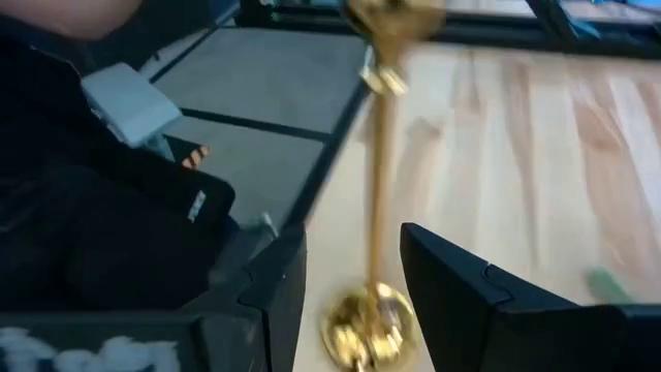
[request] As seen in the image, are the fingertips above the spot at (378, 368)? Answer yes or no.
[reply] yes
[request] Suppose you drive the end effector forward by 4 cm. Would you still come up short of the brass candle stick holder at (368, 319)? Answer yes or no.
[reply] yes
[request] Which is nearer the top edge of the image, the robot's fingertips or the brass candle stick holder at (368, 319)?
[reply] the robot's fingertips
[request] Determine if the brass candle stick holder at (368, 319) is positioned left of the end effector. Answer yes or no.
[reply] no
